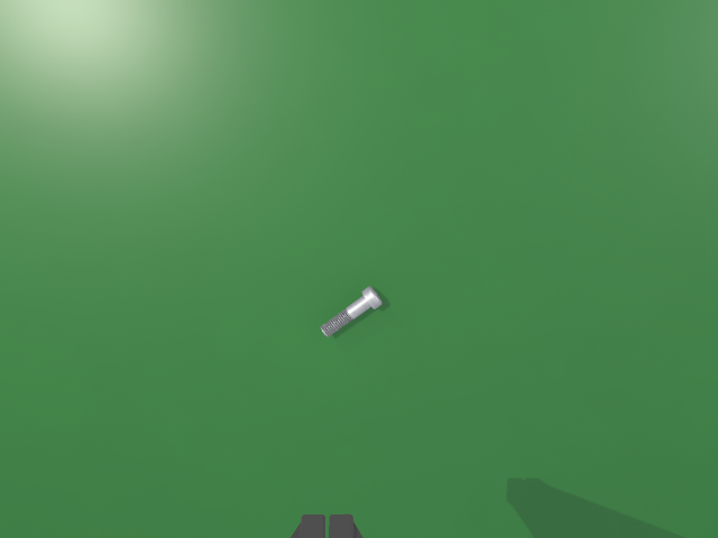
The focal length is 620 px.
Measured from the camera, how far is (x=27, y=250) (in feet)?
0.845

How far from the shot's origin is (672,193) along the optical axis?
0.257 meters

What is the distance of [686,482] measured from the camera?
0.926 ft

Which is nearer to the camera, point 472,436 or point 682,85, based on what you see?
point 682,85

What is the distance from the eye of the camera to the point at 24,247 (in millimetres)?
257

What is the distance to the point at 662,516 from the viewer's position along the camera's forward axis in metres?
0.285

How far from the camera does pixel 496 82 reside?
247 mm

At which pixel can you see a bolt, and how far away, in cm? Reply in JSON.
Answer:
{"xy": [352, 312], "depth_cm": 25.7}

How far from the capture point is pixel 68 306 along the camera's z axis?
0.262 meters

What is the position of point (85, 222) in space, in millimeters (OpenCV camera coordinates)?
(-113, -19, 256)

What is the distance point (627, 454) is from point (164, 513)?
21.2 centimetres

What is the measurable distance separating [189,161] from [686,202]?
8.13 inches

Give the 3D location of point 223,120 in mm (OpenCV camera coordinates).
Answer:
(-54, -60, 249)

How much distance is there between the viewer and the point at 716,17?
24.4cm

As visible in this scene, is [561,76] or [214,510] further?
[214,510]

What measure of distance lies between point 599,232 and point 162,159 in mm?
184

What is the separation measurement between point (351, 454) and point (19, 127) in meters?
0.196
